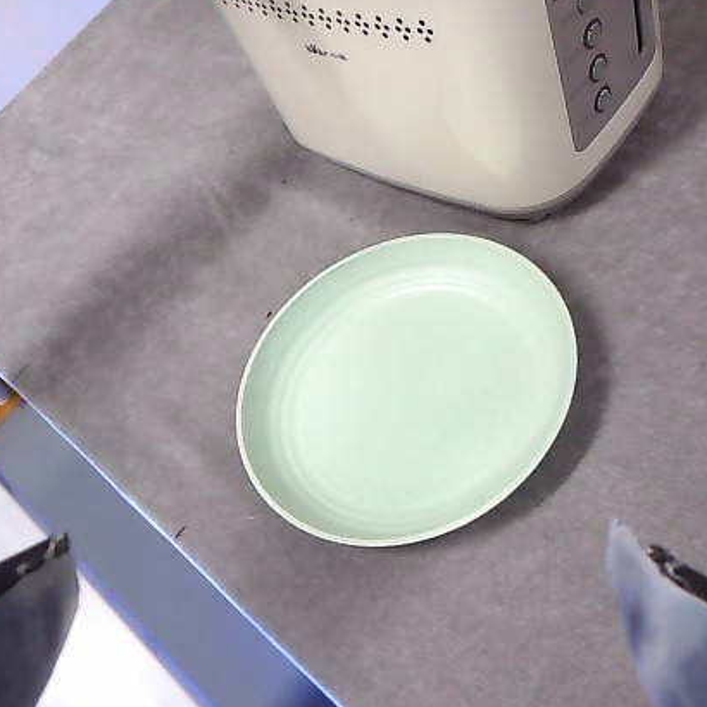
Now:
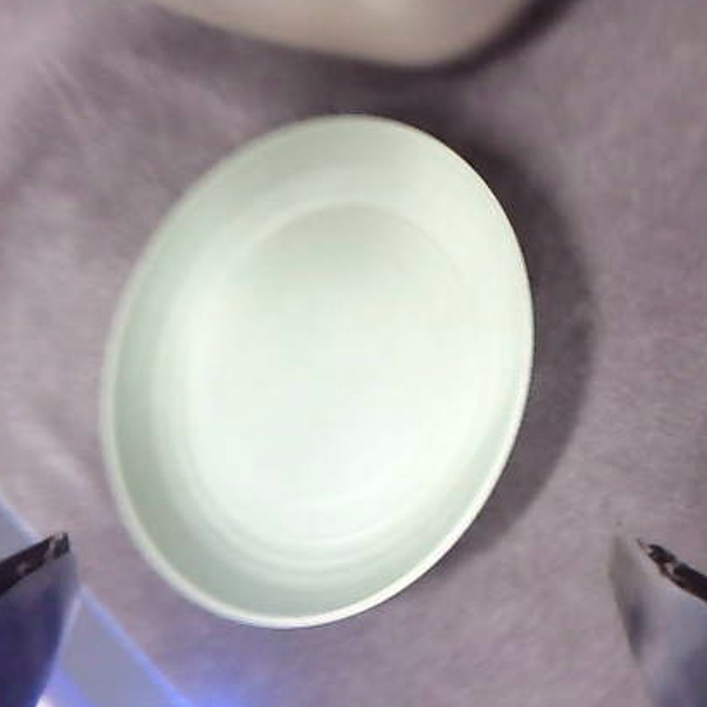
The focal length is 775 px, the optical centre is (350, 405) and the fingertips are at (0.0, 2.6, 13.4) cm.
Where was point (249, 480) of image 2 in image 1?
[341, 464]
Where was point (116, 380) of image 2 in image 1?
[248, 384]
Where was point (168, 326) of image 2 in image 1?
[291, 355]
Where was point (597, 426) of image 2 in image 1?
[608, 440]
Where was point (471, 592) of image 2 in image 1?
[510, 541]
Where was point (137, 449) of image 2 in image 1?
[256, 434]
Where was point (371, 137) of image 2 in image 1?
[472, 248]
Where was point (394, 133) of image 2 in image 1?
[489, 247]
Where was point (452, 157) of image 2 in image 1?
[530, 265]
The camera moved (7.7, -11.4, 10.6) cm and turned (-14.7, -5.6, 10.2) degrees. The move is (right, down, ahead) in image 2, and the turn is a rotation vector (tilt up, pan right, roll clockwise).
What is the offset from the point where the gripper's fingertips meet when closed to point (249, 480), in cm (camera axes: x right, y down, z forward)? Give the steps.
Match in image 1: (341, 464)
Lens distortion: small
Corrected for the turn = (341, 464) rotated by (14.7, 5.6, -10.2) degrees = (410, 258)
Shift in y = 258 − 480 = -222 px
Pixels from centre = 258 − 405 = -147 px
Depth = (focal length × move down − pixels from centre × move ahead) / shift = (775 × (-11.4) − (-147) × 10.6) / (-222) = (-8835 − (-1558.2)) / (-222) = -7276.8 / (-222) = 32.8 cm
Right of the camera = (x − centre x) × depth / focal length = (249 − 350) × 32.8 / 775 = -4.3 cm
Down from the camera = (y − centre y) × depth / focal length = (480 − 405) × 32.8 / 775 = 3.2 cm
Offset = (right, down, depth) − fingertips = (-4.3, 3.2, 32.8) − (0.0, 2.6, 13.4) = (-4.3, 0.6, 19.4) cm
Between the fingers? no
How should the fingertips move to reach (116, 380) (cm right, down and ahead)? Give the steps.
Match in image 1: (248, 384)
Lens distortion: small
Corrected for the turn = (248, 384) rotated by (14.7, 5.6, -10.2) degrees = (302, 194)
Shift in x = 302 − 116 = 186 px
Pixels from centre = 302 − 350 = -48 px
Depth = (focal length × move right − pixels from centre × move ahead) / shift = (775 × 7.7 − (-48) × 10.6) / 186 = (5967.5 − (-508.8)) / 186 = 6476.3 / 186 = 34.8 cm
Right of the camera = (x − centre x) × depth / focal length = (116 − 350) × 34.8 / 775 = -10.5 cm
Down from the camera = (y − centre y) × depth / focal length = (380 − 405) × 34.8 / 775 = -1.1 cm
Offset = (right, down, depth) − fingertips = (-10.5, -1.1, 34.8) − (0.0, 2.6, 13.4) = (-10.5, -3.7, 21.4) cm
Between the fingers? no
